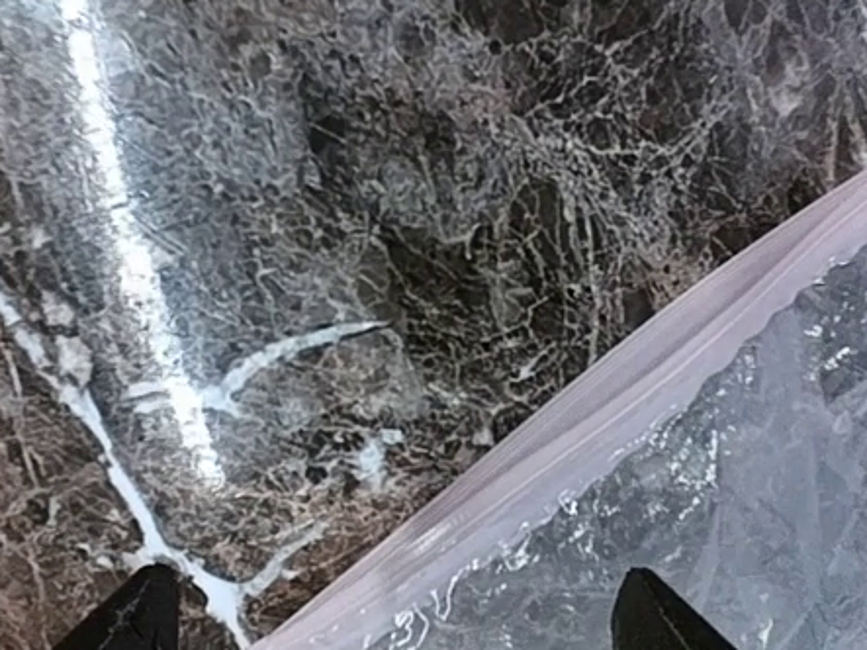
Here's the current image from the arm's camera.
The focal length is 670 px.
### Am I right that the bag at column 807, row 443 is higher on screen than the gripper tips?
yes

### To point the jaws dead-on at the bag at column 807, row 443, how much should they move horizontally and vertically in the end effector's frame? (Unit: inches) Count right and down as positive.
5.0, 1.5

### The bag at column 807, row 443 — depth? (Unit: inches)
6.9

